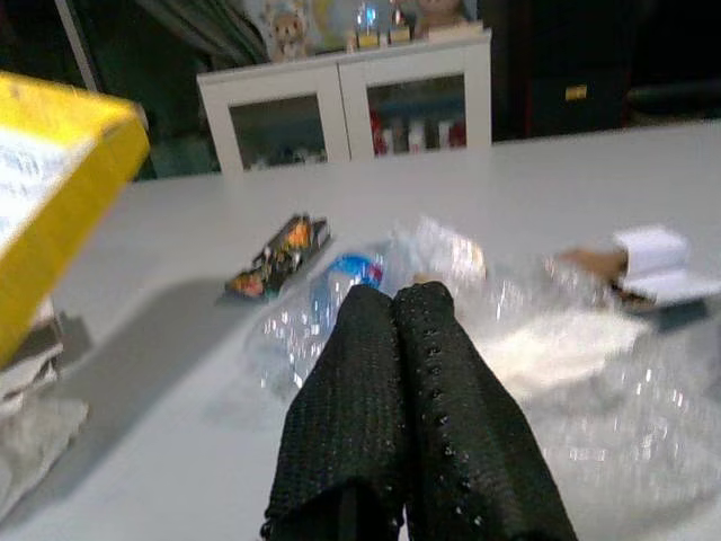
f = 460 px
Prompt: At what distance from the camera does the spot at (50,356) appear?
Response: 310 millimeters, roughly.

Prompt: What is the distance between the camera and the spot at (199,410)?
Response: About 247 millimeters.

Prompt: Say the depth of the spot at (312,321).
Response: Depth: 252 millimeters.

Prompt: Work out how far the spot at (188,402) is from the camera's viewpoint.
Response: I'd say 254 millimeters.

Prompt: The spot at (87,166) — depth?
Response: Estimated at 244 millimeters.

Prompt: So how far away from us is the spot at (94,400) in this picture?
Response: I'd say 264 millimeters.

